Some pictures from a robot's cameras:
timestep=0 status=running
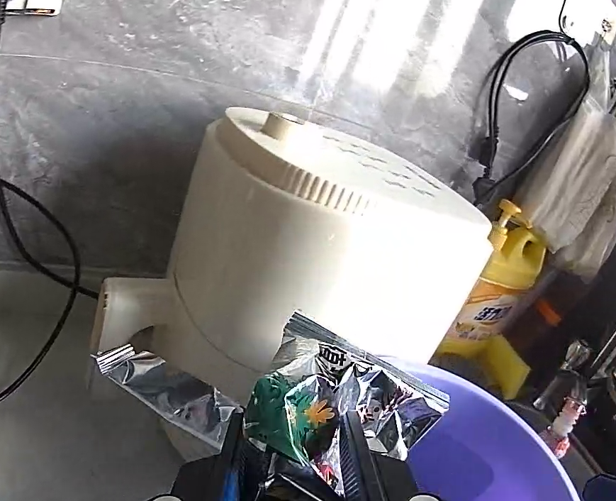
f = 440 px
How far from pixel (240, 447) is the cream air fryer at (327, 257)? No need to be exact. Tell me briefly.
Estimated: 134 millimetres.
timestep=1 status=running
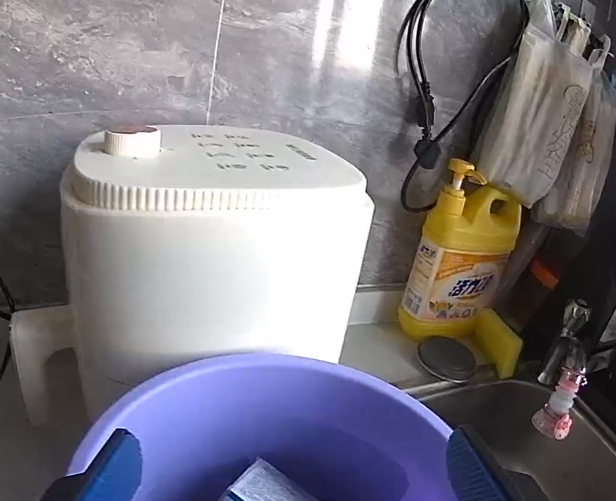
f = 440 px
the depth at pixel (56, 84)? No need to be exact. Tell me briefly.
Somewhere near 336 millimetres.
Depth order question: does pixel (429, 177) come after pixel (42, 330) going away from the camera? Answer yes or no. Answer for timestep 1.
yes
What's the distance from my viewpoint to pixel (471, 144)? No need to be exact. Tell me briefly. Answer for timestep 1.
519 millimetres, roughly.
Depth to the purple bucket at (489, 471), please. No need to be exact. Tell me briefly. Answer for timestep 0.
253 millimetres from the camera.
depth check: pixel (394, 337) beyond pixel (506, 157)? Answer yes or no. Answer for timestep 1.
yes
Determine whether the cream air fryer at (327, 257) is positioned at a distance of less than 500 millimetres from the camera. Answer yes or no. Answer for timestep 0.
yes
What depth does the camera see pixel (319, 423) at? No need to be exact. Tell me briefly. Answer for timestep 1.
Roughly 246 millimetres.
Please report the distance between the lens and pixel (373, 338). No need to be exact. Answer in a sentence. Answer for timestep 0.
Its depth is about 258 millimetres.
